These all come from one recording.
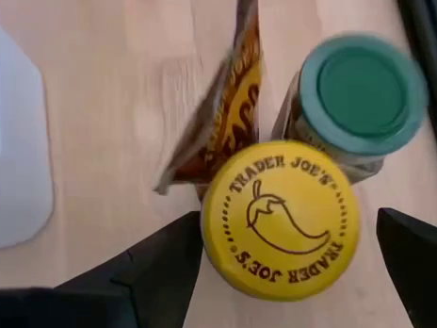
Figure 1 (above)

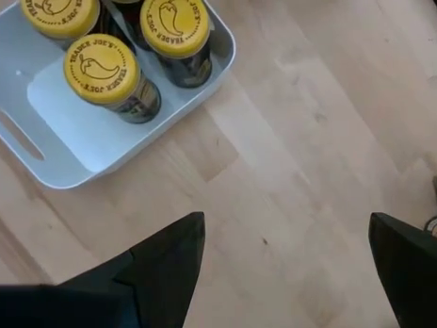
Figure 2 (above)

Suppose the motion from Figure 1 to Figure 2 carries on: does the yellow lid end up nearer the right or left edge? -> left
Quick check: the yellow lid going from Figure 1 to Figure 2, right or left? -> left
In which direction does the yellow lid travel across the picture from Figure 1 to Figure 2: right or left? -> left
